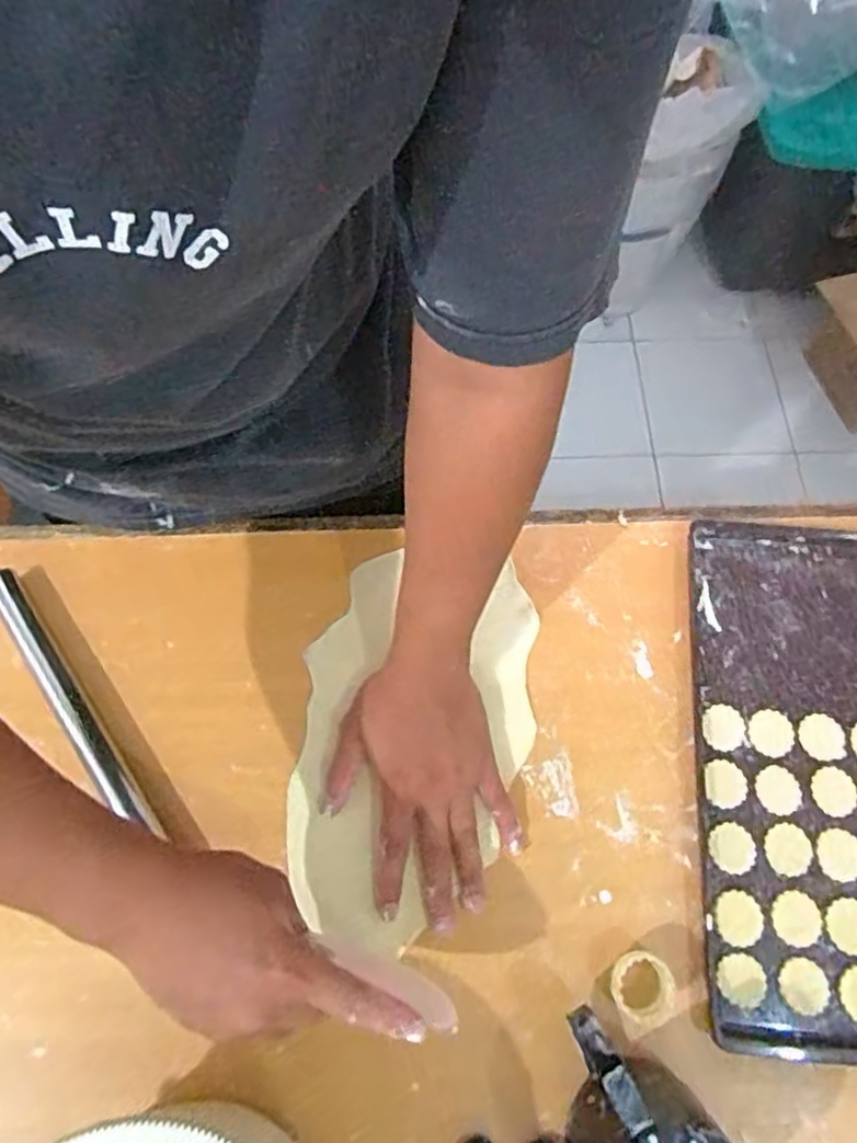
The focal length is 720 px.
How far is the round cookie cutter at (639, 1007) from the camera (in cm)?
46.6
